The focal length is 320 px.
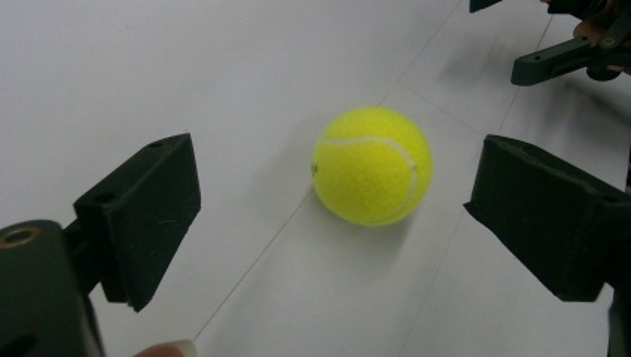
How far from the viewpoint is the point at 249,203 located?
0.637ft

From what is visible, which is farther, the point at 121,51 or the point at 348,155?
the point at 121,51

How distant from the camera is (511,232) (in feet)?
0.272

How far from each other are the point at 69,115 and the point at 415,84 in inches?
9.98

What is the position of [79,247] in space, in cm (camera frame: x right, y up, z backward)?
(-4.6, -1.3, -6.3)

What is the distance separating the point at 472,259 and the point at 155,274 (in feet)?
0.632

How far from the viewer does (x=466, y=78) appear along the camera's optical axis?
293 millimetres

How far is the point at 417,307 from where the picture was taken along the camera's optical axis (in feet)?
0.606

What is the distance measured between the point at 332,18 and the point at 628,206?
283mm

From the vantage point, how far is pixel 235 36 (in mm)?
258

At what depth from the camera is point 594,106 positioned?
1.018 feet

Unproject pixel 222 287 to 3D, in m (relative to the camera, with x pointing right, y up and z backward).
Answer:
(-0.049, -0.057, -0.169)

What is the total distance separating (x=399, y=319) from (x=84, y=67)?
0.845 feet

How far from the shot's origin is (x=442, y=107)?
26.8cm

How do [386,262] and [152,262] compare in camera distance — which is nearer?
[152,262]

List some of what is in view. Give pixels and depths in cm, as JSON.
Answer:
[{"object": "yellow-green tennis ball", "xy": [372, 164], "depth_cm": 15.3}]

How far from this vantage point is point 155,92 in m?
0.218

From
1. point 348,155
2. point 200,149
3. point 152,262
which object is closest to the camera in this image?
point 152,262
